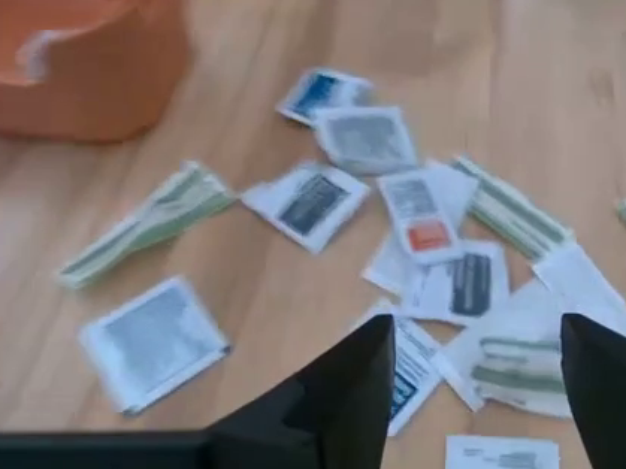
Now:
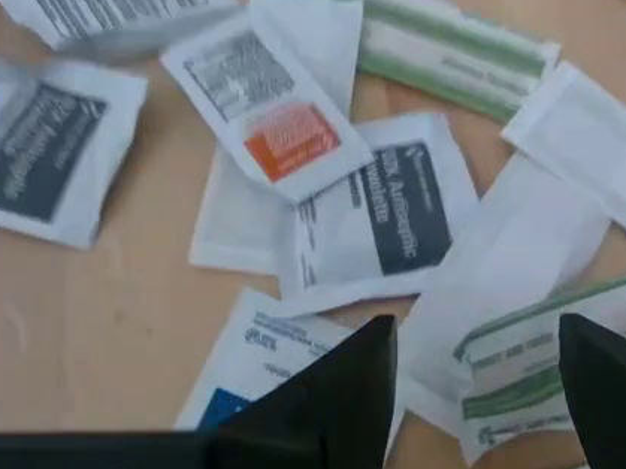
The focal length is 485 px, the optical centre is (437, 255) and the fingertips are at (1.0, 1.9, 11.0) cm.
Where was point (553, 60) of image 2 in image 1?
[568, 237]
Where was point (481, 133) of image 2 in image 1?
[520, 262]
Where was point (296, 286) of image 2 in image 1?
[408, 304]
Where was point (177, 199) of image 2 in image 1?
[364, 245]
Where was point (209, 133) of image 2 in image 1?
[389, 221]
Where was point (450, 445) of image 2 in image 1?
[460, 401]
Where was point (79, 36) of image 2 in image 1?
[345, 159]
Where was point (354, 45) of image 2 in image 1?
[469, 200]
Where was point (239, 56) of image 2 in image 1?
[415, 190]
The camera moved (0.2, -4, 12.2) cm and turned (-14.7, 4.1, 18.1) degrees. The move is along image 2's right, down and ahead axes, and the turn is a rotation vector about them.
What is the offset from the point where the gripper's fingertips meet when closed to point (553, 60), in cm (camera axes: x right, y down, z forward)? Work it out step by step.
Match in image 1: (568, 237)
Lens distortion: too large to triangulate
Estimated depth ≈ 15.2 cm
Right of the camera = (x - centre x) × depth / focal length = (553 - 437) × 15.2 / 485 = 3.6 cm
Down from the camera = (y - centre y) × depth / focal length = (60 - 255) × 15.2 / 485 = -6.1 cm
Offset = (right, down, depth) - fingertips = (3.6, -6.1, 15.2) - (1.0, 1.9, 11.0) = (2.6, -8.0, 4.2) cm
Between the fingers? no
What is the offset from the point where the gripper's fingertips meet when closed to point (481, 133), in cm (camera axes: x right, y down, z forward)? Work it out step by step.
Match in image 1: (520, 262)
Lens distortion: small
Without the rotation = (520, 262) rotated by (14.7, -4.1, -18.1) degrees = (465, 116)
Disparity in y = 116 - 133 = -17 px
Pixels from centre = 116 - 255 = -139 px
Depth = (focal length × move down - pixels from centre × move ahead) / disparity = (485 × (-4) - (-139) × 12.2) / (-17) = (-1940 - (-1695.8)) / (-17) = -244.2 / (-17) = 14.4 cm
Right of the camera = (x - centre x) × depth / focal length = (481 - 437) × 14.4 / 485 = 1.3 cm
Down from the camera = (y - centre y) × depth / focal length = (133 - 255) × 14.4 / 485 = -3.6 cm
Offset = (right, down, depth) - fingertips = (1.3, -3.6, 14.4) - (1.0, 1.9, 11.0) = (0.3, -5.5, 3.4) cm
Between the fingers? no
